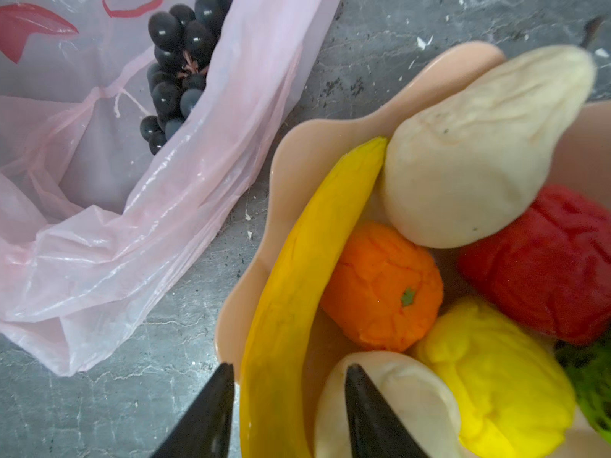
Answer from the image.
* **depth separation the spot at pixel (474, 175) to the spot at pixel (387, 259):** 2.2 centimetres
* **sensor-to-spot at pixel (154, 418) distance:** 18.5 centimetres
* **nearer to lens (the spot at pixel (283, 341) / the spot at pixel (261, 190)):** the spot at pixel (283, 341)
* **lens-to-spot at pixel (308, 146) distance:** 13.1 centimetres
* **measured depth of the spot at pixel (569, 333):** 12.4 centimetres
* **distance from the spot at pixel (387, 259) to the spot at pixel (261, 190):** 10.9 centimetres
